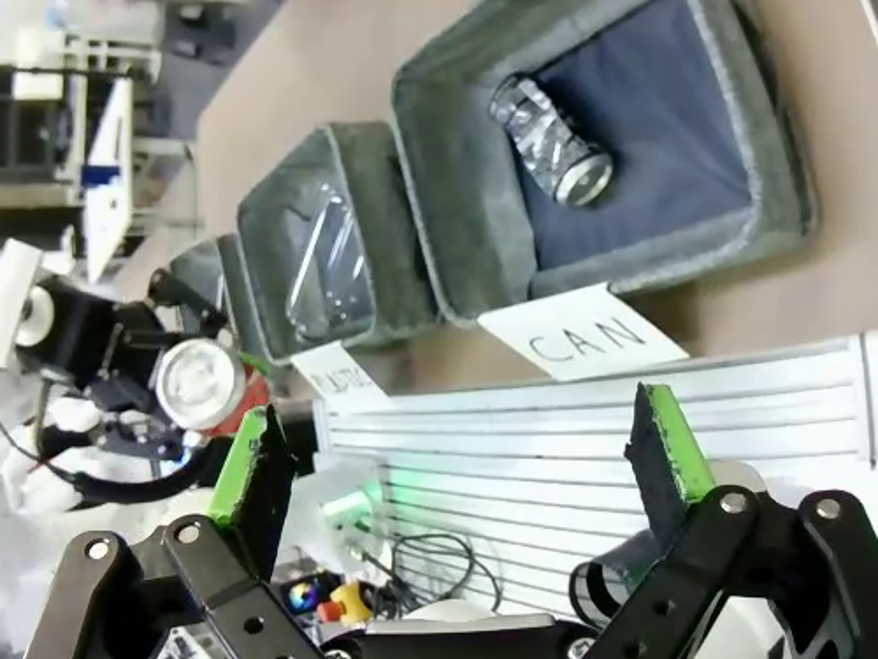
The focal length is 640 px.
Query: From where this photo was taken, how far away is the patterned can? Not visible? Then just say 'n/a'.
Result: 46 centimeters
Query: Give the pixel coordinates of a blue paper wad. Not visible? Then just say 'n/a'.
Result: n/a
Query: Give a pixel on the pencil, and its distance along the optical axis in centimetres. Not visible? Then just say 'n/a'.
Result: n/a
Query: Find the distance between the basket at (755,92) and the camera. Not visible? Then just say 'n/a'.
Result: 32 centimeters
